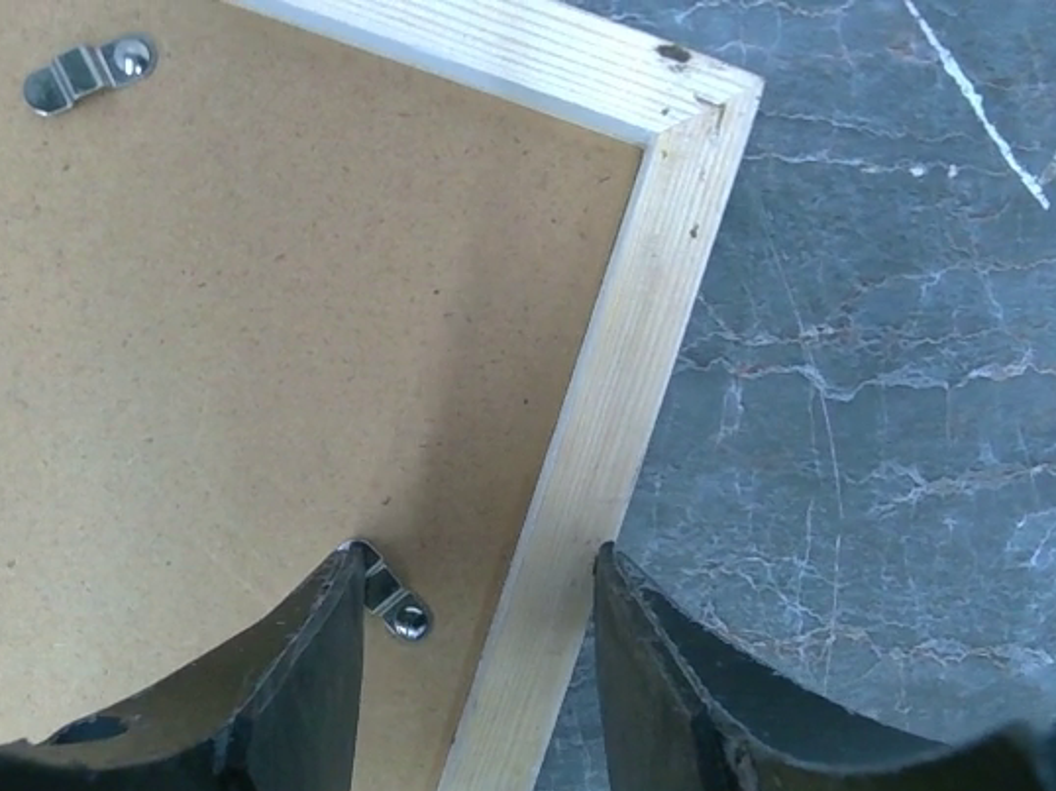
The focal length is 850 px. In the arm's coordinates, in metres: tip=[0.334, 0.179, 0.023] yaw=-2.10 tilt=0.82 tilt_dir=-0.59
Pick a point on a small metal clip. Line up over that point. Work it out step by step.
Small metal clip: pixel (87, 69)
Spot straight below the gripper: (478, 561)
Gap right in the image ~ -0.066 m
Gap up in the image ~ 0.084 m
Image right, in the arm's axes = (cos(yaw), sin(yaw)) = (cos(-2.10), sin(-2.10)) = (-0.505, -0.863)
Image up, in the arm's axes = (-sin(yaw), cos(yaw)) = (0.863, -0.505)
Move = gap right * image right + gap up * image up = -0.066 * (-0.505, -0.863) + 0.084 * (0.863, -0.505) = (0.106, 0.015) m
New position = tip + move = (0.334, 0.179) + (0.106, 0.015) = (0.440, 0.194) m
Distance to move = sqrt(0.106**2 + 0.015**2) = 0.107 m
Lined up already (within 0.02 m)? 0.107 >= 0.02, so no
